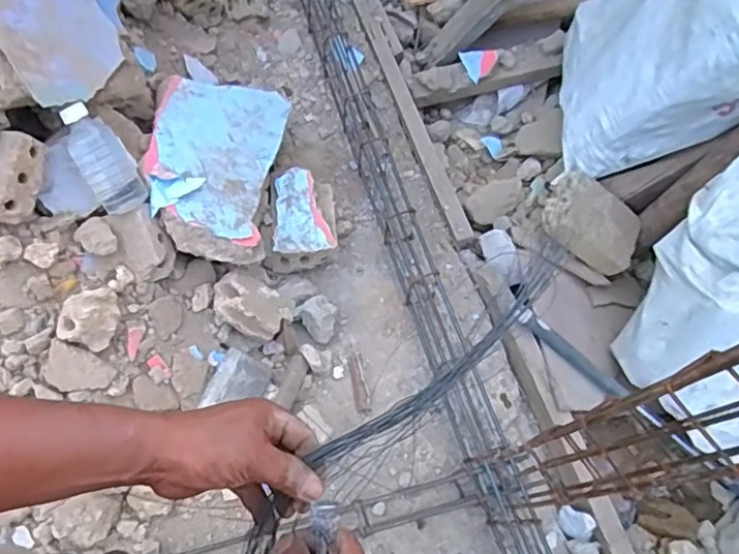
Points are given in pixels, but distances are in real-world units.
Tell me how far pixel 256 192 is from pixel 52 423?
1.02 metres

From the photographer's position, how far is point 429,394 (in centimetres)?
139.8

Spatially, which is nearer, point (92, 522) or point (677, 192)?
point (92, 522)

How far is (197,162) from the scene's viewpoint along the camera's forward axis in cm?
131.6

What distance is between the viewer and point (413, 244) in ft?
5.01

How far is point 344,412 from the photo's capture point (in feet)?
4.51

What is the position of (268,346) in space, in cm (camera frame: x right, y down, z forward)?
(-23.0, 15.8, 137.5)

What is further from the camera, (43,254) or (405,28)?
(405,28)

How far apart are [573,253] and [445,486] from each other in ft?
2.13

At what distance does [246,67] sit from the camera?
5.781 feet

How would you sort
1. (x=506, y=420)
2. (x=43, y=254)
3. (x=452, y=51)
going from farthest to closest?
(x=452, y=51) → (x=506, y=420) → (x=43, y=254)

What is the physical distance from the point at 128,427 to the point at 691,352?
117.8 cm

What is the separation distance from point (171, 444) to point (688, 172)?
1436 mm

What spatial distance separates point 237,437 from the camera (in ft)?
1.44

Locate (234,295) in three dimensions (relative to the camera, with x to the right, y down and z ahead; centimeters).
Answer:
(-30.2, 4.0, 134.8)

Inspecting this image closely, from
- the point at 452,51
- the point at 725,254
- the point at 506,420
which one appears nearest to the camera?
the point at 725,254

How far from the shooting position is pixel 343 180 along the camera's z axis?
163.9 cm

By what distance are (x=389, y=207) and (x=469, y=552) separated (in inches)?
32.56

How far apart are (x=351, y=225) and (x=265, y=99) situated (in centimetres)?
38.5

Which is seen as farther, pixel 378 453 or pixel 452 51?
pixel 452 51

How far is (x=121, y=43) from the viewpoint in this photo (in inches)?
50.12

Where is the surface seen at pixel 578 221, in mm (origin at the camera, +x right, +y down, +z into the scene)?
(491, -131, 1493)

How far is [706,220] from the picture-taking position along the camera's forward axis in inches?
50.61
